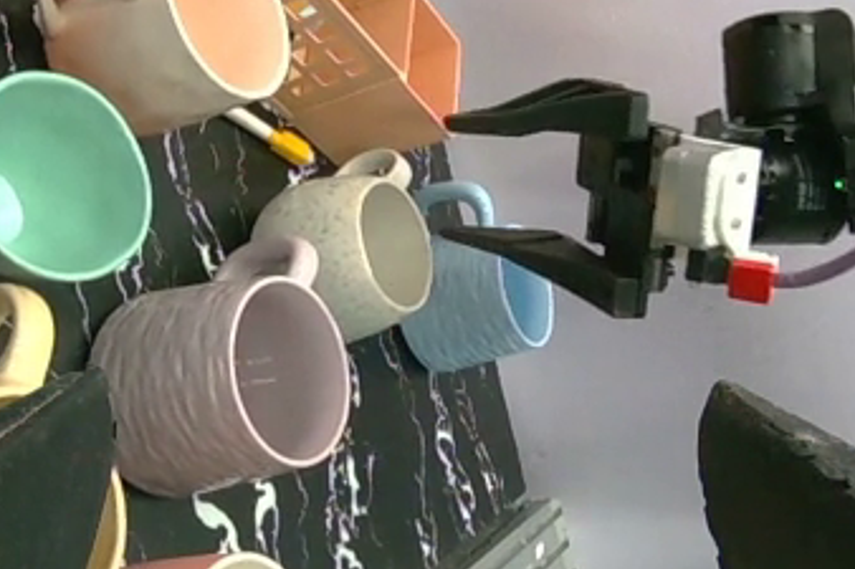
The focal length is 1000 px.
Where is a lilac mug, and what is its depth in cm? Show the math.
Location: (231, 367)
Edges: (202, 287), (248, 479)
Size in the image = sqrt((248 - 202)**2 + (479 - 287)**2) = 197 px
Actual size ~ 8.8 cm
Depth = focal length * actual size / size in the image = 1000 * 8.8 / 197 = 44.7 cm
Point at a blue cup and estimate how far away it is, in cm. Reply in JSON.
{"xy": [489, 309], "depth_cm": 68.4}
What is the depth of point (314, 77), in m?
0.610
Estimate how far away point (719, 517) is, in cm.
13.7
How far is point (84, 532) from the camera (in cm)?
13.8
